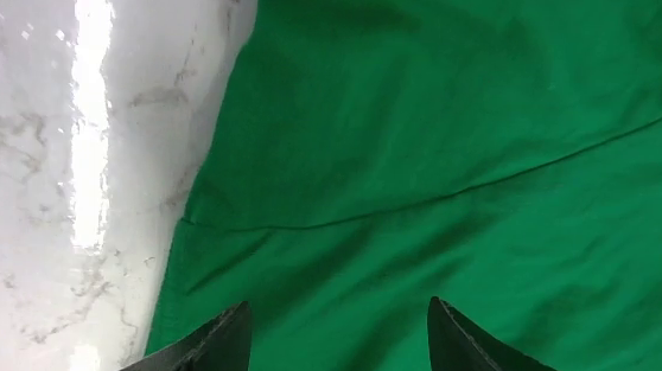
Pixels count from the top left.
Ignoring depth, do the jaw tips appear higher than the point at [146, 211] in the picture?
no

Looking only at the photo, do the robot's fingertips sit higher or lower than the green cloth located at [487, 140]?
lower

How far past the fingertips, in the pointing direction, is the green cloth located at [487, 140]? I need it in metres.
0.068m

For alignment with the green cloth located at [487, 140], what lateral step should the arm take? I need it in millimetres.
right 58mm

